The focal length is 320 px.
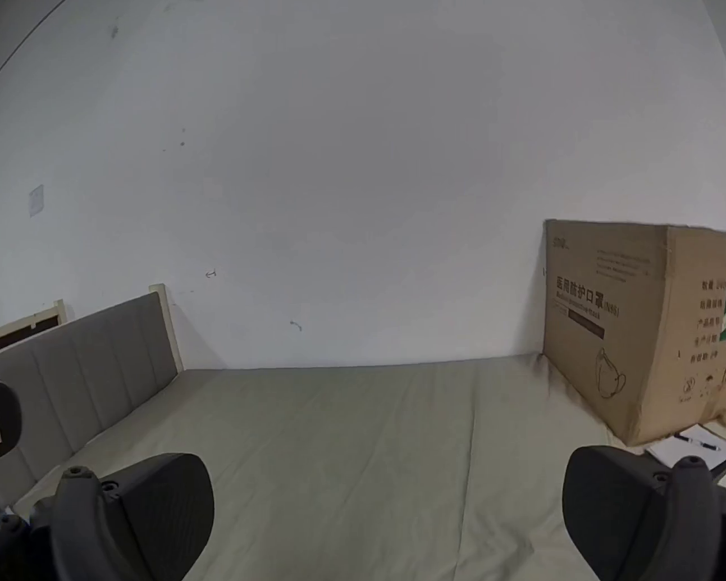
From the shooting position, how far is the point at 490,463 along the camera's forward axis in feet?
1.88

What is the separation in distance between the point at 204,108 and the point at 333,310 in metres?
0.98

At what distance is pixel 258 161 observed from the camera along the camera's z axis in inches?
42.85

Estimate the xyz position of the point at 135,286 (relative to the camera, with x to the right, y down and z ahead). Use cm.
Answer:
(-107.1, -2.9, 126.5)

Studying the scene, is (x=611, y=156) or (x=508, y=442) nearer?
(x=508, y=442)

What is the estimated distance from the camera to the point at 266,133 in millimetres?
1064

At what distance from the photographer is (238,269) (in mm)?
1179

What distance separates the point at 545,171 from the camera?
3.151ft

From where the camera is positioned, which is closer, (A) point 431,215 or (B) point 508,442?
(B) point 508,442

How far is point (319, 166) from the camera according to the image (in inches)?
42.02

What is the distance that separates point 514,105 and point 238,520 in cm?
140.9

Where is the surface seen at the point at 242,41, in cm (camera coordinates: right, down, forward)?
(-50.4, -101.5, 99.3)

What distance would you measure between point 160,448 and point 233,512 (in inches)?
14.18

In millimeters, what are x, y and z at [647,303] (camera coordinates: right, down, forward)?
(581, 20, 483)

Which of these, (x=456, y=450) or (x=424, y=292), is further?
(x=424, y=292)

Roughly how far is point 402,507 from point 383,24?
1.45 m

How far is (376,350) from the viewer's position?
117.0cm

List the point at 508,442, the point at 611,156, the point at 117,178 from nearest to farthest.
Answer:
1. the point at 508,442
2. the point at 611,156
3. the point at 117,178

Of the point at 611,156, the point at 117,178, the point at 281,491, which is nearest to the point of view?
the point at 281,491

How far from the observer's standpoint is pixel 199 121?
1082 millimetres

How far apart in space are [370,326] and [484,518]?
2.587 feet

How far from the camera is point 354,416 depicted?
830mm

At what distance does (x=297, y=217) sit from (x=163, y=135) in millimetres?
757
